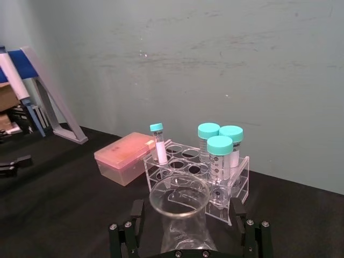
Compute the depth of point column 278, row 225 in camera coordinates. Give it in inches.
11.8 inches
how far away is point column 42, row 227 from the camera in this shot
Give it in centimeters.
34.2 centimeters
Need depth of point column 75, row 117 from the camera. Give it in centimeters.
135.1 centimeters
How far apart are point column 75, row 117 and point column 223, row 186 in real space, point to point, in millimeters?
1277 millimeters
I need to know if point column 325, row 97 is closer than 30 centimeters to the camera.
No
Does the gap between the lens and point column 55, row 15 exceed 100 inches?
No
